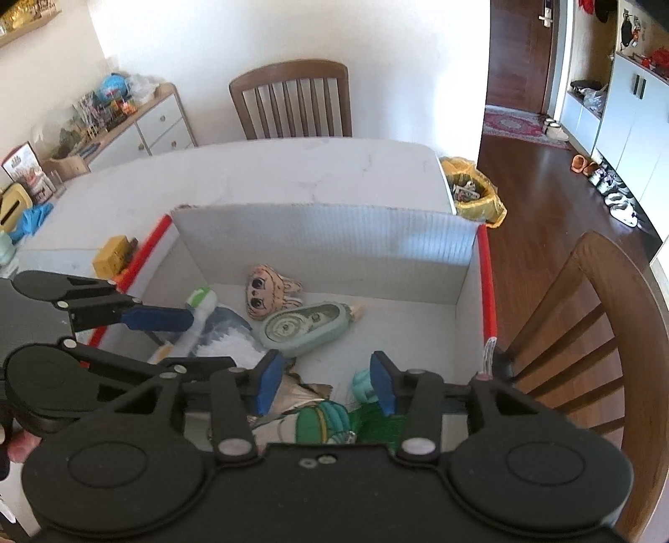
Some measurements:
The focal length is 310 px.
Which is at a greater distance from the camera, the pale green correction-tape dispenser at (305,326) or the yellow bag at (472,188)?
the yellow bag
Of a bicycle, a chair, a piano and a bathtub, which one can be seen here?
Chair
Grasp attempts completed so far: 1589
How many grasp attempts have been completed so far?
So far, 1589 grasp attempts have been completed.
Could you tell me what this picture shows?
Black gripper parts reach over an open white box with red edges that holds assorted small items on a table in a home.
Answer this for the image: the cartoon-face charm at (267,290) closer to the camera than the yellow block at (112,255)?
yes
Depth estimate for the spot at (393,135), please.
45.8 inches
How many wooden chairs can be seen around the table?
Two chairs
depth from camera for the point at (361,384)
9.4 inches
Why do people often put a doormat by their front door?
A doormat catches dirt and moisture from shoes so the floor inside stays cleaner.
